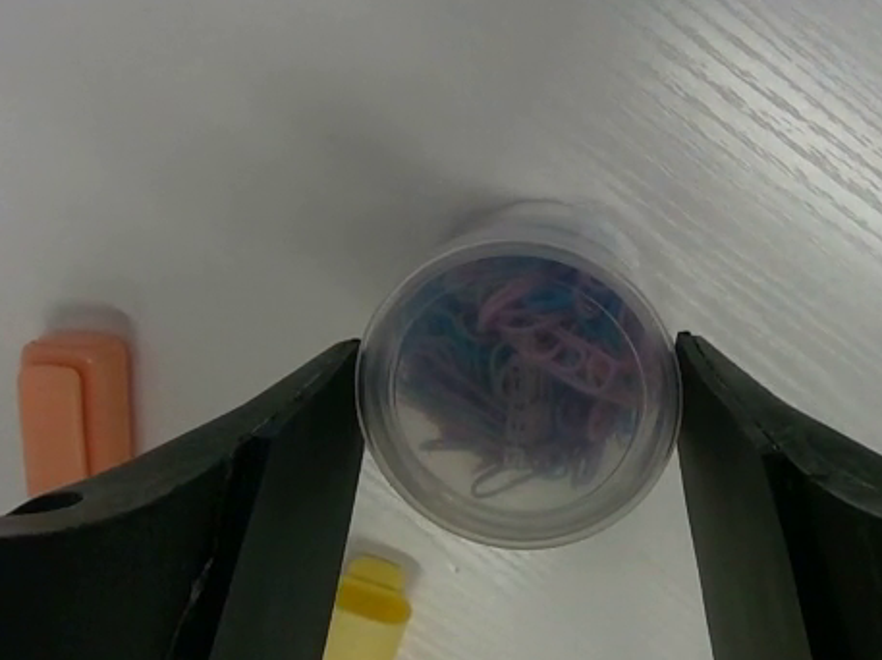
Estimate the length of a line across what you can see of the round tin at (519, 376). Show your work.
Actual size ≈ 5.7 cm
Edge pixels: (519, 240), (519, 547)
Size in pixels = 547 - 240 = 307 px
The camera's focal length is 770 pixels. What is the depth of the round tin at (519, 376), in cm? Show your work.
Depth = focal length · actual size / size in pixels = 770 · 5.7 / 307 = 14.3 cm
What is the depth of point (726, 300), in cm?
19.5
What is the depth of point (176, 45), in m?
0.180
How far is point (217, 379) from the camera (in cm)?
19.4
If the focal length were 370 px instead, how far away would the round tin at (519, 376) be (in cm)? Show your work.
Depth = focal length · actual size / size in pixels = 370 · 5.7 / 307 = 6.9 cm
